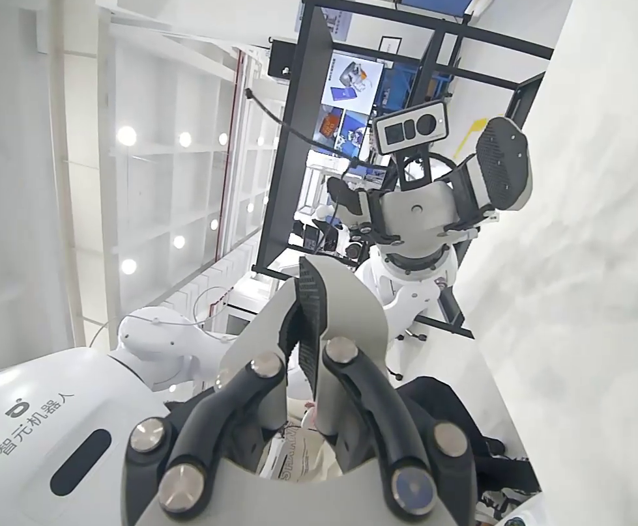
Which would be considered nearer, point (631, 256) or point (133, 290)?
point (631, 256)

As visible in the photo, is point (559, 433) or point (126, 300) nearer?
point (559, 433)

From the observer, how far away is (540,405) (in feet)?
0.915

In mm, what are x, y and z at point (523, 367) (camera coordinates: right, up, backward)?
(203, -106, -319)

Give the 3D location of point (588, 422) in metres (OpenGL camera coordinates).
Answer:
(0.194, -0.116, -0.224)

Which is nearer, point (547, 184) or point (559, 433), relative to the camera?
point (559, 433)

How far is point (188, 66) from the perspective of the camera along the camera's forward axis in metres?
3.564

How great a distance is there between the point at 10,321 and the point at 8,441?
138.34 inches

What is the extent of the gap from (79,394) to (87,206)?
320.3 centimetres

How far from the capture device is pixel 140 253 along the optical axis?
373.1 cm

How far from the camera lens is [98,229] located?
9.484ft

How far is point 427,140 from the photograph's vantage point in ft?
0.986

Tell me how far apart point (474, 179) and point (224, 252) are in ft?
16.325

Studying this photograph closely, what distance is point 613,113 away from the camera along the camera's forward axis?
28.1 centimetres

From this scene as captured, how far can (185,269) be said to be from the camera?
15.182 ft

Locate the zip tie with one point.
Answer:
[305, 137]

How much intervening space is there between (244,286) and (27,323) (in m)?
2.609

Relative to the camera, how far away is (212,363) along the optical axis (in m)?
0.559
